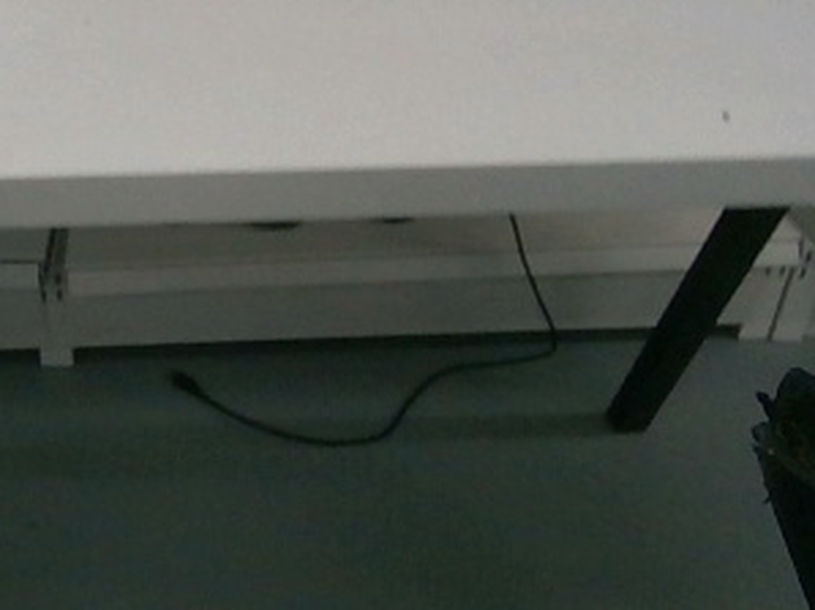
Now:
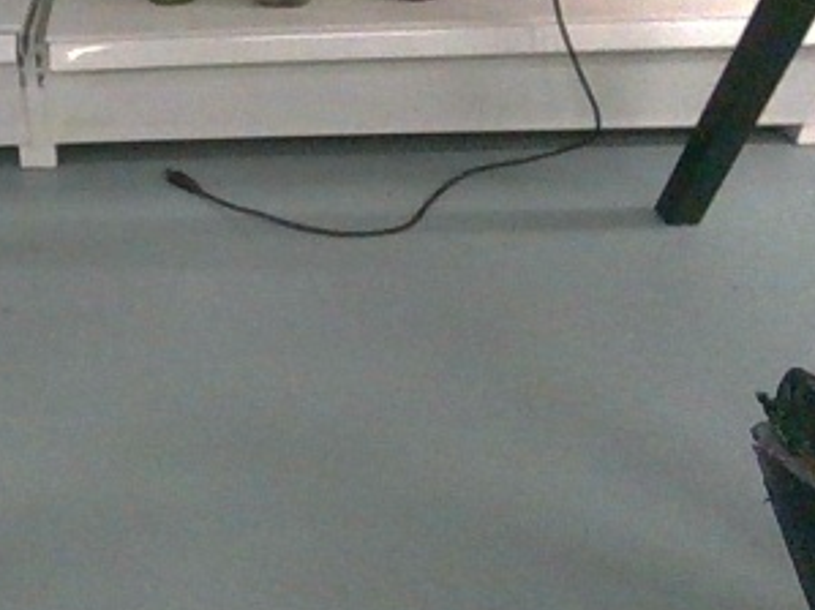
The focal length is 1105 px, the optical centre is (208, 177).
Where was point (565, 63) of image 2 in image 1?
[528, 280]
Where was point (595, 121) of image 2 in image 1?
[553, 326]
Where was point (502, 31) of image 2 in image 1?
[471, 258]
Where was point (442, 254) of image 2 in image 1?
[416, 465]
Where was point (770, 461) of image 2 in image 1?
on the gripper
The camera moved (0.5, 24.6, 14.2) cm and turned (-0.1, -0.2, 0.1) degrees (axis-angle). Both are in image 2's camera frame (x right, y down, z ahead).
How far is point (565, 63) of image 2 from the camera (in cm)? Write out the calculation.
In image 1: (528, 280)
Lens distortion: small
With the camera's turn undone = (528, 280) rotated by (0.1, 0.2, -0.1) degrees = (532, 278)
Shift in y = 278 − 63 = 215 px
Pixels from centre = 278 − 177 = 101 px
Depth = (focal length × move down − pixels from centre × move ahead) / shift = (1105 × 24.6 − 101 × 14.2) / 215 = (27183 − 1434.2) / 215 = 25748.8 / 215 = 119.8 cm
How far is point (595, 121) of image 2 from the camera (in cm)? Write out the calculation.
In image 1: (553, 326)
Lens distortion: small
With the camera's turn undone = (553, 326) rotated by (0.1, 0.2, -0.1) degrees = (557, 324)
Shift in y = 324 − 121 = 203 px
Pixels from centre = 324 − 177 = 147 px
Depth = (focal length × move down − pixels from centre × move ahead) / shift = (1105 × 24.6 − 147 × 14.2) / 203 = (27183 − 2087.4) / 203 = 25095.6 / 203 = 123.6 cm
